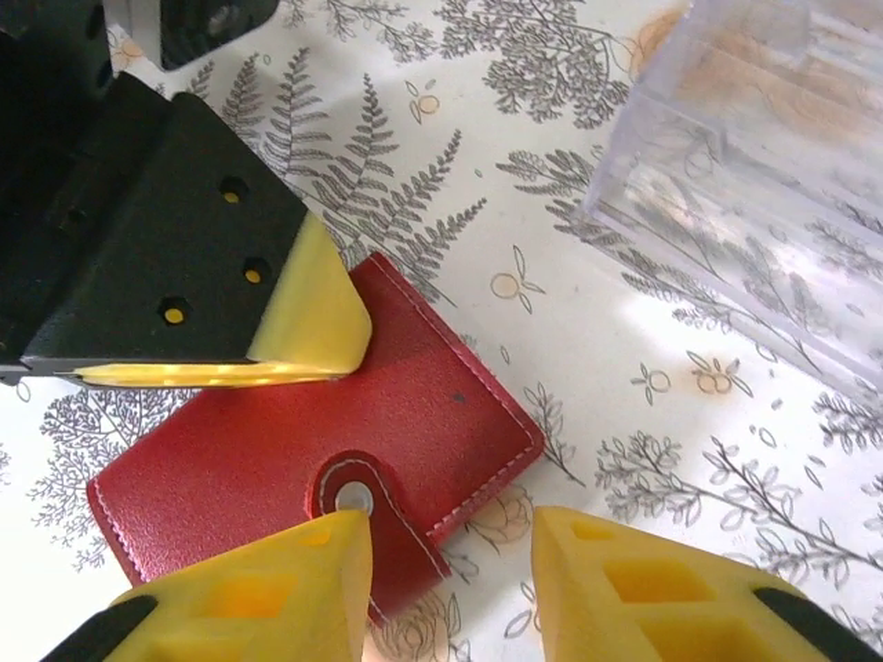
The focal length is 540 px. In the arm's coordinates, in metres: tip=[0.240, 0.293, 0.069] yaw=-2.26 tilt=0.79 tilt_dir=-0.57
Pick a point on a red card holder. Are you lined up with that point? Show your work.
Red card holder: at (264, 462)
Where the gripper would land, going straight down: (475, 530)
Error right in the image ≈ -0.054 m
Error up in the image ≈ 0.018 m
Image right, in the arm's axes = (cos(yaw), sin(yaw)) = (cos(-2.26), sin(-2.26)) = (-0.636, -0.772)
Image up, in the arm's axes = (-sin(yaw), cos(yaw)) = (0.772, -0.636)
Move = error right × image right + error up × image up = -0.054 × (-0.636, -0.772) + 0.018 × (0.772, -0.636) = (0.048, 0.030) m
Goal = tip + move = (0.240, 0.293) + (0.048, 0.030) = (0.288, 0.323) m
Distance to move = √(0.048² + 0.030²) = 0.057 m
Lined up (within 0.02 m)? 0.057 ≥ 0.02, so no
